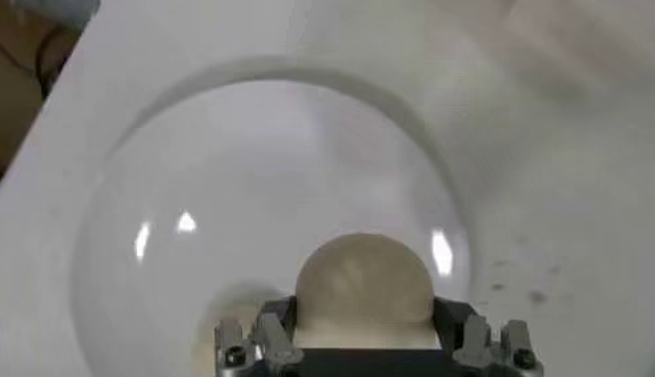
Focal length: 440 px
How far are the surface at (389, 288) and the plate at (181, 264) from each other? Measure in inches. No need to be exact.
9 inches
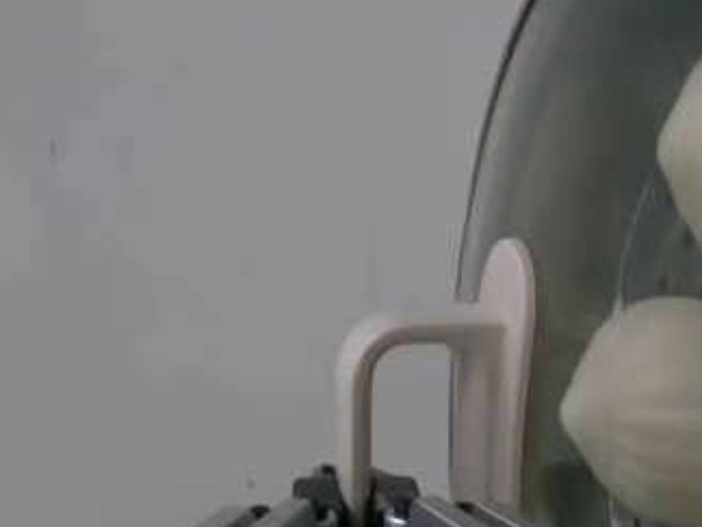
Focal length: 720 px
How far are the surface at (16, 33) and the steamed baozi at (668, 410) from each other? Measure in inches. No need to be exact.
17 inches
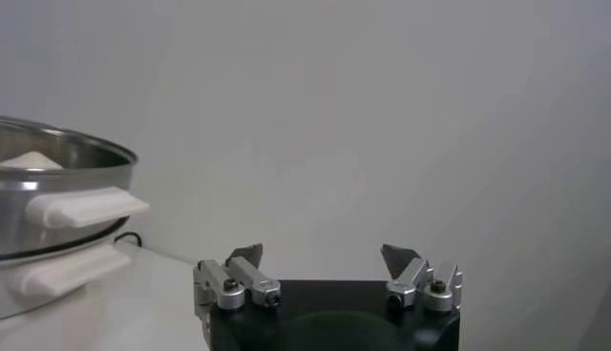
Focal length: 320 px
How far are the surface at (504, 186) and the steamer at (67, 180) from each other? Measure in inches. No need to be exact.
22 inches
